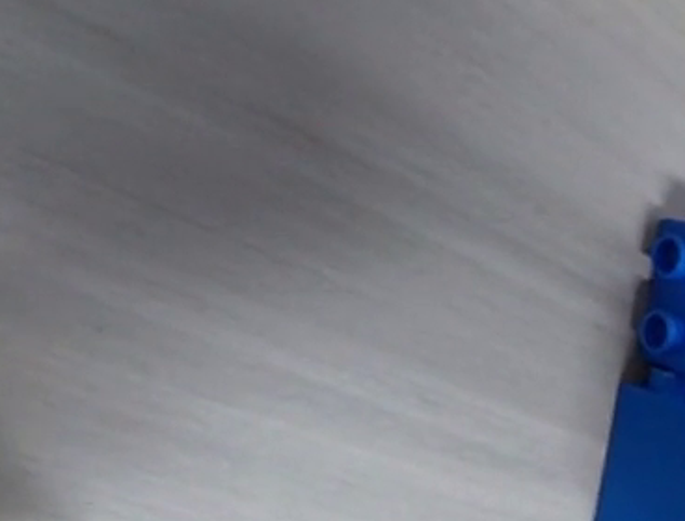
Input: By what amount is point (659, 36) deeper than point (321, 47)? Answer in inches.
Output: 1.2 inches
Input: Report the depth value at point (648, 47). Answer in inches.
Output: 6.1 inches
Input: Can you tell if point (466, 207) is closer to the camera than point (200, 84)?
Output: No
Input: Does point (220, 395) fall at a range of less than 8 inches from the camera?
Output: Yes
